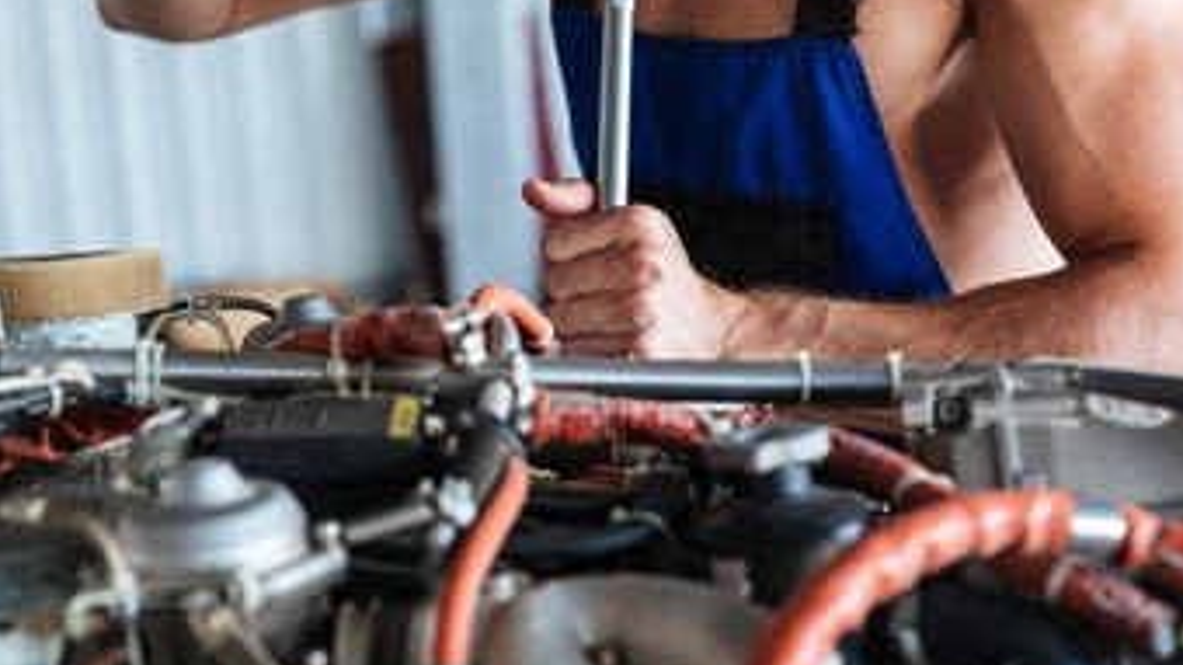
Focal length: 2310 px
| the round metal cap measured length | 12 centimeters. |
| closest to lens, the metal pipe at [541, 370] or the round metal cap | The round metal cap. |
